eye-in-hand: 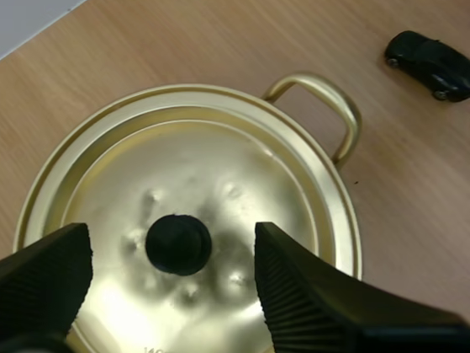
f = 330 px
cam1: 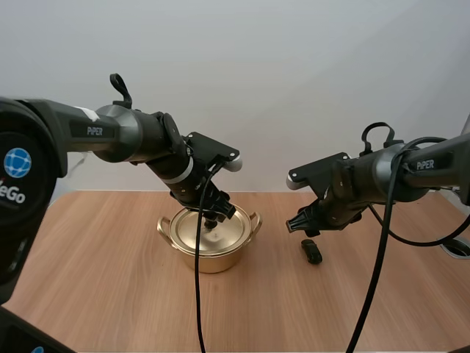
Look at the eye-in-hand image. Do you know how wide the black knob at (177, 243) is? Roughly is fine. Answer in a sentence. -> A grasp on the black knob at (177, 243) requires a jaw opening of about 0.03 meters.
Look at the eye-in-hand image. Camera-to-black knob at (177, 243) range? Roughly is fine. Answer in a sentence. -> The black knob at (177, 243) is at a depth of 0.14 meters.
